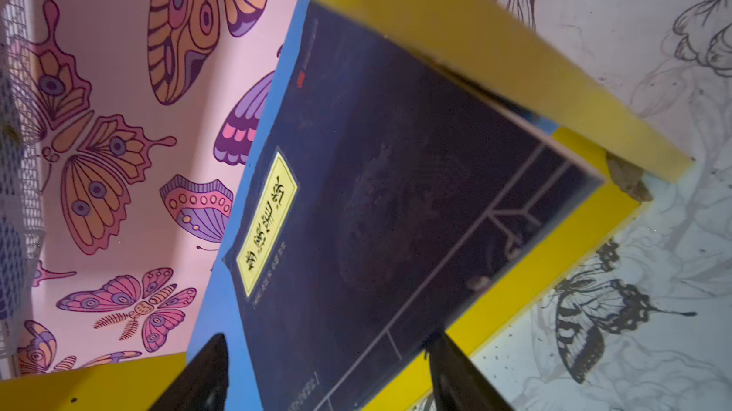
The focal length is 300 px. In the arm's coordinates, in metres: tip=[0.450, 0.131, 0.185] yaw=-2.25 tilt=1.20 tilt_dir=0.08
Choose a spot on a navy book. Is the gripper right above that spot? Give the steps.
Navy book: pixel (411, 187)
Spot straight below the gripper: (378, 341)
Gap right in the picture ≈ 0.024 m
Gap up in the picture ≈ 0.047 m
Picture right, in the arm's axes = (cos(yaw), sin(yaw)) = (cos(-2.25), sin(-2.25)) = (-0.628, -0.778)
Picture up, in the arm's axes = (-sin(yaw), cos(yaw)) = (0.778, -0.628)
Move = gap right × picture right + gap up × picture up = 0.024 × (-0.628, -0.778) + 0.047 × (0.778, -0.628) = (0.021, -0.048) m
New position = tip + move = (0.450, 0.131) + (0.021, -0.048) = (0.471, 0.083) m
Length of the move = √(0.021² + (-0.048)²) = 0.052 m
Lined up (within 0.02 m)? 0.052 ≥ 0.02, so no
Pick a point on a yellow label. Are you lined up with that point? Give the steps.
Yellow label: pixel (280, 185)
Spot straight below the gripper: (378, 341)
Gap right in the picture ≈ -0.072 m
Gap up in the picture ≈ 0.069 m
Picture right, in the arm's axes = (cos(yaw), sin(yaw)) = (cos(-2.25), sin(-2.25)) = (-0.628, -0.778)
Picture up, in the arm's axes = (-sin(yaw), cos(yaw)) = (0.778, -0.628)
Move = gap right × picture right + gap up × picture up = -0.072 × (-0.628, -0.778) + 0.069 × (0.778, -0.628) = (0.099, 0.013) m
New position = tip + move = (0.450, 0.131) + (0.099, 0.013) = (0.549, 0.144) m
Length of the move = √(0.099² + 0.013²) = 0.100 m
Lined up (within 0.02 m)? 0.100 ≥ 0.02, so no
